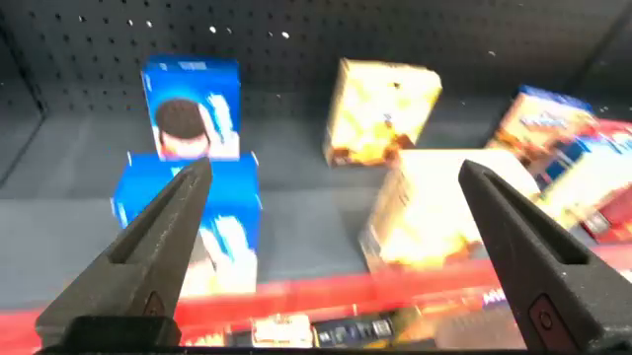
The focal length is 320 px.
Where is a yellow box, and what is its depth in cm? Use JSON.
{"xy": [387, 93], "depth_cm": 38.5}
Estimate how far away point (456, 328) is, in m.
0.39
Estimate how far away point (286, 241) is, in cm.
35.3
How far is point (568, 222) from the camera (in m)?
0.40
